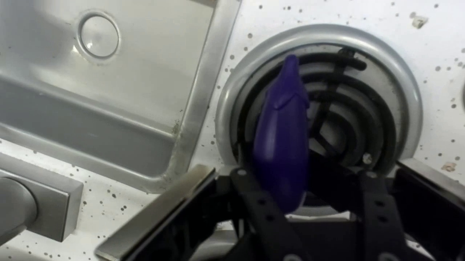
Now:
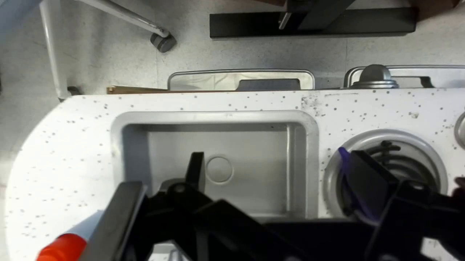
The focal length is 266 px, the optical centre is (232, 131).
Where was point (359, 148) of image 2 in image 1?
[301, 47]
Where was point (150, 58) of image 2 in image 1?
out of view
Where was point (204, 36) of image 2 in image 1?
out of view
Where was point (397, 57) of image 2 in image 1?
hidden
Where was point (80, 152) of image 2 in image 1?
out of view
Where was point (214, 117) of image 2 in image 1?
out of view
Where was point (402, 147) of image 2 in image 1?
[369, 68]
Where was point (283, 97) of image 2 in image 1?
out of view
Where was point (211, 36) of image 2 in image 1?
out of view
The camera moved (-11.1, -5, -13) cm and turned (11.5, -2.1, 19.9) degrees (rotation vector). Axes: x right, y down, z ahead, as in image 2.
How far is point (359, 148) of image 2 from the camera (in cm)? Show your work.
Match in image 1: (301, 47)
Lens distortion: small
Corrected for the turn = (301, 47) rotated by (-11.5, 2.1, -19.9) degrees = (285, 82)
Disparity in x = 285 - 359 = -74 px
Pixels from centre = 285 - 232 = 53 px
Depth = (focal length * move right - pixels from centre * move ahead) / disparity = (266 * (-11.1) - 53 * (-13)) / (-74) = (-2952.6 - (-689)) / (-74) = -2263.6 / (-74) = 30.6 cm
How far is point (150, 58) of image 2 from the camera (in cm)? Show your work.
Match in image 1: out of view, so can't triangulate
Depth by eye ~ 85.4 cm
